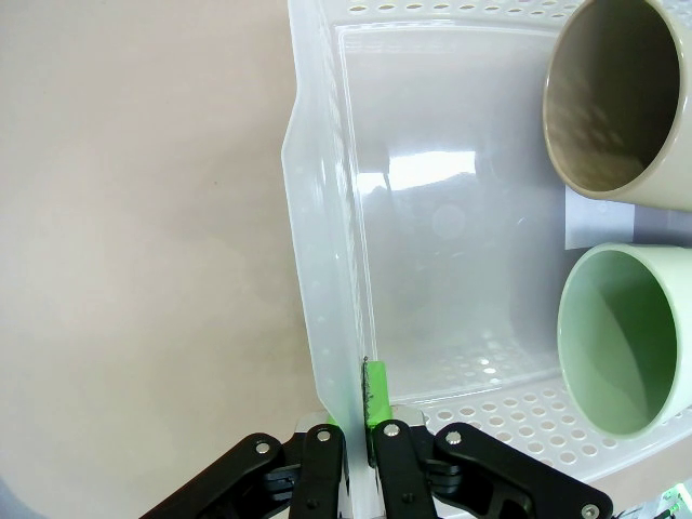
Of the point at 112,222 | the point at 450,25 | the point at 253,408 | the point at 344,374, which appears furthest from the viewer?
the point at 253,408

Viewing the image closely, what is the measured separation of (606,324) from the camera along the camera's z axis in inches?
6.90

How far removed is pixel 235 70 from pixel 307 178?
4.72 inches

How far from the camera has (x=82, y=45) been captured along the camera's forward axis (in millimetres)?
171

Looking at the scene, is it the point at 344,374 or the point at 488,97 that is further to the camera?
the point at 488,97

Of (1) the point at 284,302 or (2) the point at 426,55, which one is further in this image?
(1) the point at 284,302

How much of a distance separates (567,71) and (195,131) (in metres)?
0.186

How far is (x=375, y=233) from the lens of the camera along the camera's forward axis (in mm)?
192

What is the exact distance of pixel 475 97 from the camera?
0.561ft

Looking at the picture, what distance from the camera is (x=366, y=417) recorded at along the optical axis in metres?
0.113

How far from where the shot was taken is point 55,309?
215 millimetres

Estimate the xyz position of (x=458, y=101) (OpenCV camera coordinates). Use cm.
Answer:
(5.5, -7.9, 17.3)

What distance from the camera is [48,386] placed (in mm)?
233

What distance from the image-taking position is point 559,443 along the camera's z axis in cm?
16.3

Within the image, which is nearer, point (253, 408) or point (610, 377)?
point (610, 377)

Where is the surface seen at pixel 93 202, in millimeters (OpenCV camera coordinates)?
(-147, -36, 195)

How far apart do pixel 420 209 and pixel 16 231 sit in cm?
26.5

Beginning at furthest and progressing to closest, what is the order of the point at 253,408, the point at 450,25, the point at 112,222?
the point at 253,408, the point at 112,222, the point at 450,25

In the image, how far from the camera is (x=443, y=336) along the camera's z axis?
8.06 inches

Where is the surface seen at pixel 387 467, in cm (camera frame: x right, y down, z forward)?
(1.0, 4.8, 8.4)

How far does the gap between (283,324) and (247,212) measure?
2.46 inches

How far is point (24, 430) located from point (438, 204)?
39.8 cm

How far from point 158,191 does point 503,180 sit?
7.09 inches
